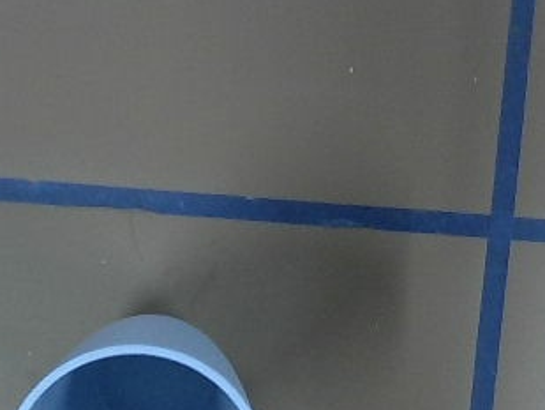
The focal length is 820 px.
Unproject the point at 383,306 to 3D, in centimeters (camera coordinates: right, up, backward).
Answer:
(4.7, -4.3, -34.3)

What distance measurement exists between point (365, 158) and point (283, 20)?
65mm

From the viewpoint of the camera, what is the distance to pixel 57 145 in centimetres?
32.8

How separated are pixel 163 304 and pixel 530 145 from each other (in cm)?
16.5

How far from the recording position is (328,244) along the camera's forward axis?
340mm

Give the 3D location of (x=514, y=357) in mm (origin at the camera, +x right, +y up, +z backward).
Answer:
(103, -65, -349)

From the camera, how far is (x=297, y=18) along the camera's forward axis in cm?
33.1

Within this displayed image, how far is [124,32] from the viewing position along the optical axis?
0.33 metres

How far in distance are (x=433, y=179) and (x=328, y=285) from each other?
2.42 inches

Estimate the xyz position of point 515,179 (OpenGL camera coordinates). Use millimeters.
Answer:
(101, 10, -343)

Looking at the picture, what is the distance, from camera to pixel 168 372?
0.34 metres

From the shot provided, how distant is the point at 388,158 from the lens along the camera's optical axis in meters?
0.34

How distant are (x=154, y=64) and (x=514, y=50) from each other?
0.15 meters

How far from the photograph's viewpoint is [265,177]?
0.34 meters

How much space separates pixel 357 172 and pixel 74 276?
0.12 metres

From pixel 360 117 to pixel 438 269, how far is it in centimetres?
7.1

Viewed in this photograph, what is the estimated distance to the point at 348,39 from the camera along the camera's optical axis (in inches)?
13.12

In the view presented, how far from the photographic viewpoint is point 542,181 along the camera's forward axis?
0.34 m
